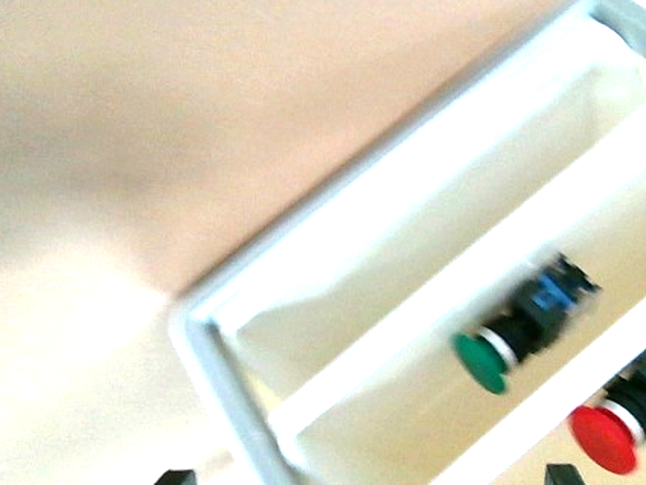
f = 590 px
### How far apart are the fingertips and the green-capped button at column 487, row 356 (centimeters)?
14.8

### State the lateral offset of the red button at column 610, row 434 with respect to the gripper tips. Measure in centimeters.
10.1 to the right

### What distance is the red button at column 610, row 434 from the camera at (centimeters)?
26.9

